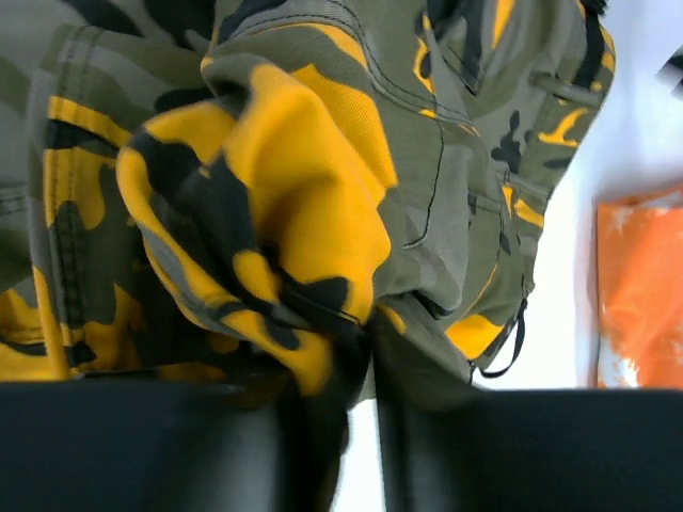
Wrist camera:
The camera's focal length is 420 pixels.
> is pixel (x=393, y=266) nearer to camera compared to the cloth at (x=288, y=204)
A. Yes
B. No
B
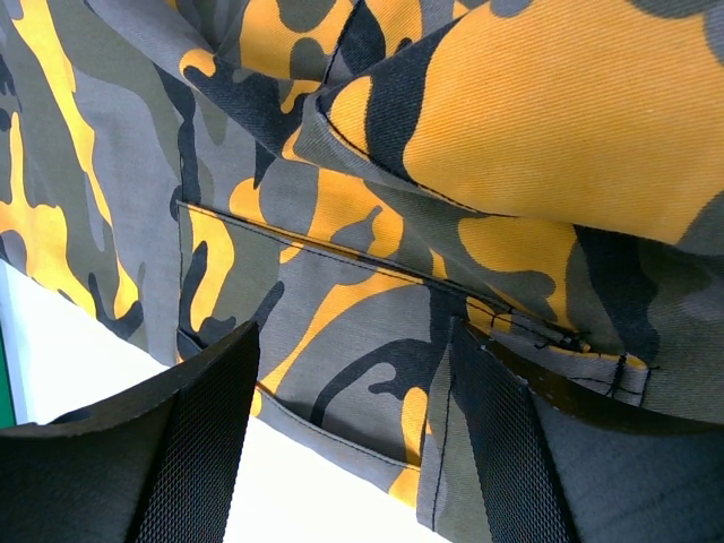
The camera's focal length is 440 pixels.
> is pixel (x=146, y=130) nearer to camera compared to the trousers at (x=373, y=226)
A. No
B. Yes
A
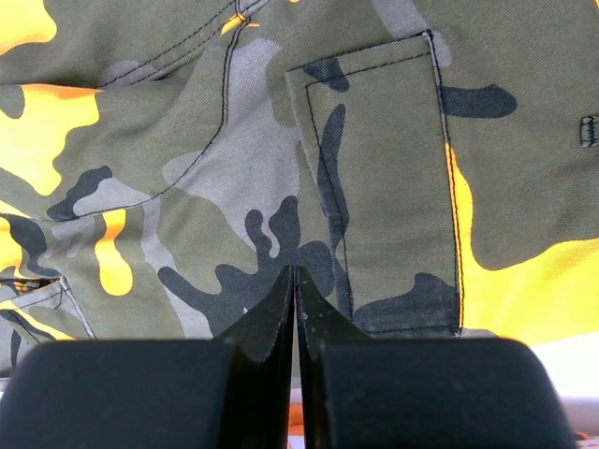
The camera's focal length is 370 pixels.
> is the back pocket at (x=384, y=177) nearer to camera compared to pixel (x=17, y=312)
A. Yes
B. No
A
